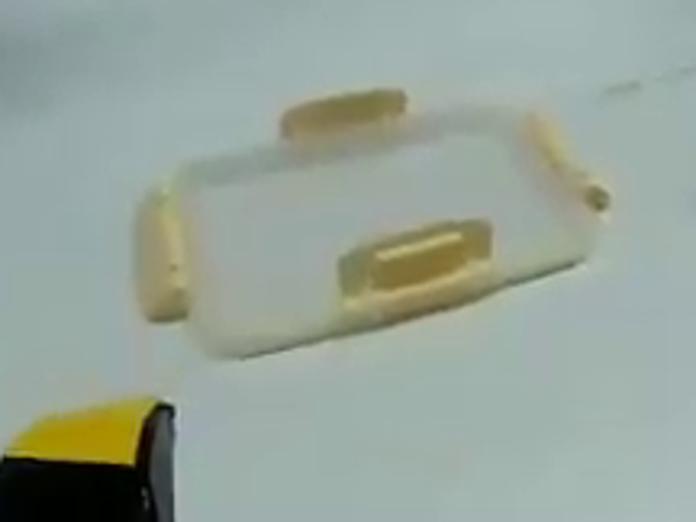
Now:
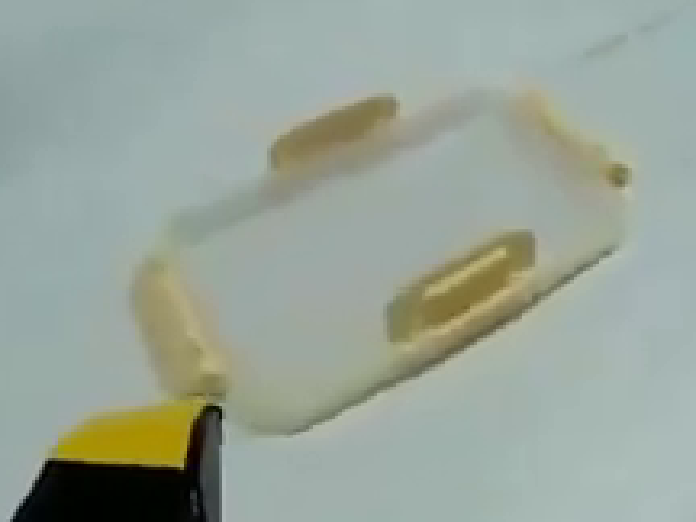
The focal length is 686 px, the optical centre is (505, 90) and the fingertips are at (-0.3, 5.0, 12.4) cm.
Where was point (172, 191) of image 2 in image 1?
[188, 141]
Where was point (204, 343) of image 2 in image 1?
[182, 264]
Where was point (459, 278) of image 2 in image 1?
[411, 250]
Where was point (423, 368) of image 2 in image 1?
[374, 328]
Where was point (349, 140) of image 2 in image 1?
[358, 124]
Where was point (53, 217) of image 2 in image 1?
[82, 146]
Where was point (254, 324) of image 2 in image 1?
[230, 259]
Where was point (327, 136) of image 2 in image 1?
[336, 117]
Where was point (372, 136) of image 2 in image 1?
[380, 126]
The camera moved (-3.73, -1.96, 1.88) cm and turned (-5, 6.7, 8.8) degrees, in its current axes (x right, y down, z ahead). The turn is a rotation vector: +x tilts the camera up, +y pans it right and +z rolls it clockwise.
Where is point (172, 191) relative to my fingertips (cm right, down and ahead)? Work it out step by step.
In image 1: (188, 141)
Lens distortion: too large to triangulate
Estimated depth ≈ 28.0 cm
Right of the camera ≈ -14.9 cm
Down from the camera ≈ 4.6 cm
From the fingertips = (right, down, depth) - fingertips = (-14.9, 4.6, 28.0) - (-0.3, 5.0, 12.4) = (-14.6, -0.4, 15.6) cm
Between the fingers? no
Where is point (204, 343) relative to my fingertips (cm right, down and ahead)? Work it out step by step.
In image 1: (182, 264)
Lens distortion: noticeable, but triangulation still works here
Without the rotation = (182, 264) rotated by (5, -6.7, -8.8) degrees = (115, 266)
Shift in x = 115 - 204 = -89 px
Pixels from centre = 115 - 505 = -390 px
Depth = (focal length · move right - pixels from centre · move ahead) / shift = (686 · (-3.73) - (-390) · 1.88) / (-89) = (-2558.78 - (-733.2)) / (-89) = -1825.58 / (-89) = 20.5 cm
Right of the camera ≈ -10.2 cm
Down from the camera ≈ 8.6 cm
From the fingertips = (right, down, depth) - fingertips = (-10.2, 8.6, 20.5) - (-0.3, 5.0, 12.4) = (-9.9, 3.6, 8.1) cm
Between the fingers? no
